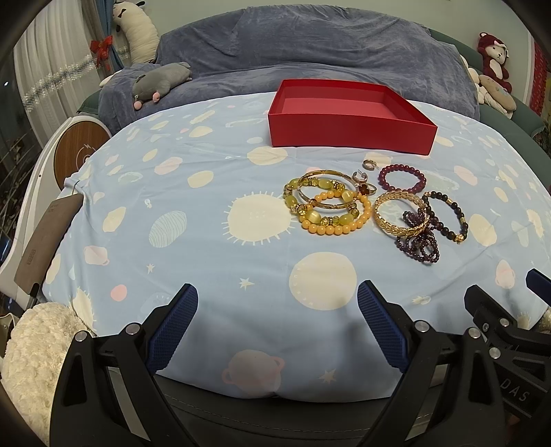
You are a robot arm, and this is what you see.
- Work out whether the surface at (x=377, y=291) or the surface at (x=180, y=75) is the more distant one.
- the surface at (x=180, y=75)
- What's the range from the camera to the surface at (x=325, y=93)?
- 40.4 centimeters
- Please determine whether the surface at (x=286, y=128) is closer to the camera than the surface at (x=211, y=133).
- yes
